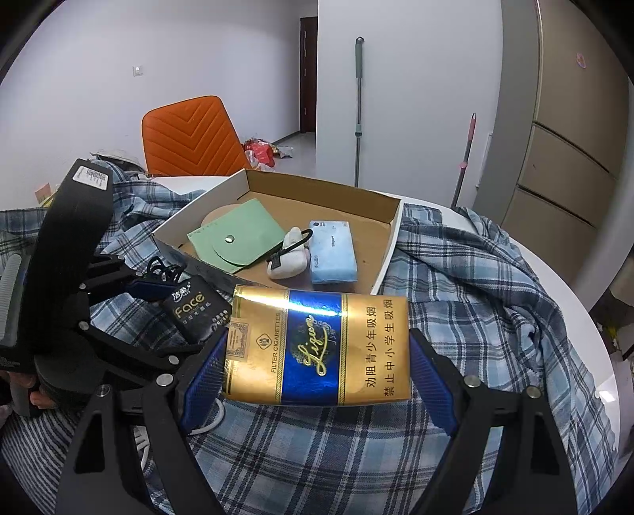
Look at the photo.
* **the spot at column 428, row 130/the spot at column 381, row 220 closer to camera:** spot at column 381, row 220
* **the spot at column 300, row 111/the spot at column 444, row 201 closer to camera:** spot at column 444, row 201
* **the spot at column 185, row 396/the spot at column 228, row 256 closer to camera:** spot at column 185, row 396
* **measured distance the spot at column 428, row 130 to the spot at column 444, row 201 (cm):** 42
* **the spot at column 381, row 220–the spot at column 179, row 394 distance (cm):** 29
